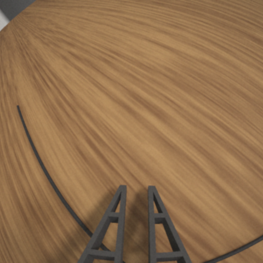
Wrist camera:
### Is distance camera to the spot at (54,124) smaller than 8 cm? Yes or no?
No.

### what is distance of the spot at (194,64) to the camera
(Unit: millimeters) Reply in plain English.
In this image, the depth of the spot at (194,64) is roughly 140 mm.

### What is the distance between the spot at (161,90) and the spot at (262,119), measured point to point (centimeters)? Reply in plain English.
The distance separating the spot at (161,90) and the spot at (262,119) is roughly 8.9 cm.

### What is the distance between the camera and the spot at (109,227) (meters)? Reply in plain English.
Seen from the camera, the spot at (109,227) lies at a depth of 0.104 m.

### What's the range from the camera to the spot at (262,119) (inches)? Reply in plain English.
From where the picture was taken, the spot at (262,119) is about 4.0 in away.

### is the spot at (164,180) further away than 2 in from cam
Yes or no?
Yes.

